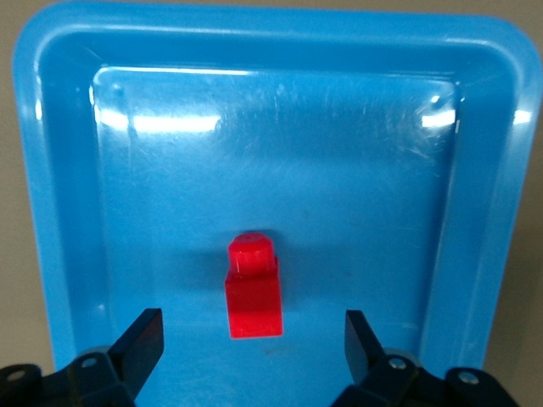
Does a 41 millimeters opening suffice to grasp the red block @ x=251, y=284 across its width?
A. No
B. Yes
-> B
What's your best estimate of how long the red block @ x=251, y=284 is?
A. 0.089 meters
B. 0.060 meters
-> B
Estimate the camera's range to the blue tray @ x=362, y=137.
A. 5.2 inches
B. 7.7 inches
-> B
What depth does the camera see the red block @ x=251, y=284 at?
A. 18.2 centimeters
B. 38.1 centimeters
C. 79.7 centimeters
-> A
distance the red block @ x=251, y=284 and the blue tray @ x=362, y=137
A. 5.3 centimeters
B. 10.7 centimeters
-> B
